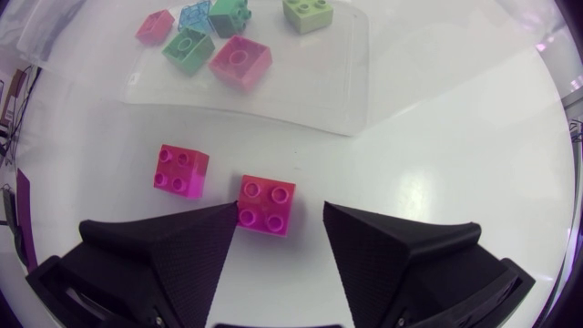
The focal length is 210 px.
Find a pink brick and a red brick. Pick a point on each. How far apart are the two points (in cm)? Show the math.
Pink brick: pixel (180, 170), depth ≈ 12.3 cm
Red brick: pixel (266, 205), depth ≈ 11.5 cm
Offset in the image plane ≈ 6.0 cm
Depth offset = 12.3 - 11.5 = 0.8 cm
Total distance = sqrt(offset in the image plane^2 + depth offset^2) = sqrt(6.0^2 + 0.8^2) = 6.1 cm
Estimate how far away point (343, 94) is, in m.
0.144
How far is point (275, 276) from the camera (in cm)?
12.5
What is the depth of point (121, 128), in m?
0.157
